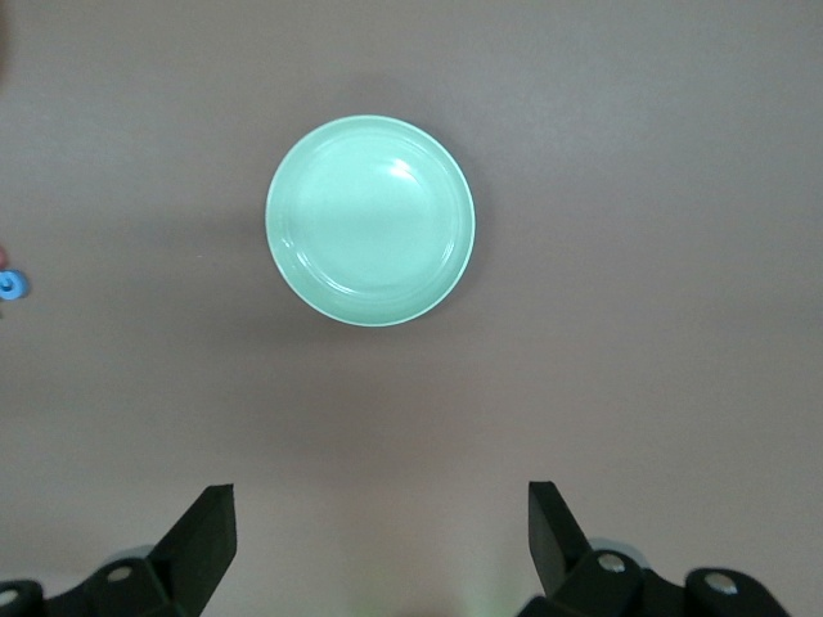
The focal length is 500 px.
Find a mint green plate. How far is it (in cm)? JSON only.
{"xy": [370, 220], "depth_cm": 48.9}
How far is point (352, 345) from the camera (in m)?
0.53
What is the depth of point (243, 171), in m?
0.48
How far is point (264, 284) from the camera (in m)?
0.52
